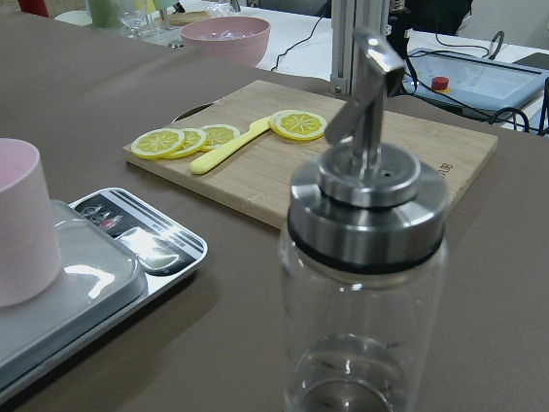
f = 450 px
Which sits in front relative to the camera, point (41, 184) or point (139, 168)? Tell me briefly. It's point (41, 184).
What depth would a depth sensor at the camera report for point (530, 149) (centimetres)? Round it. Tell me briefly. Somewhere near 48 centimeters.
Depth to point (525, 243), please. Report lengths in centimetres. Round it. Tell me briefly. I'd say 36 centimeters.
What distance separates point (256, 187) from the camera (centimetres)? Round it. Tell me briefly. Estimated at 42 centimeters.
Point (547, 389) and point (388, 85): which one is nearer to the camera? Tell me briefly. Point (388, 85) is nearer.
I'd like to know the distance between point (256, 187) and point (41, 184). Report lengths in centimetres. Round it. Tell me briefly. About 19 centimeters apart.
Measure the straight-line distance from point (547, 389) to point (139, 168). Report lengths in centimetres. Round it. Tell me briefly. About 41 centimeters, straight-line.
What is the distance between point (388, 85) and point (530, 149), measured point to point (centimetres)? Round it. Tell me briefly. Just about 43 centimeters.
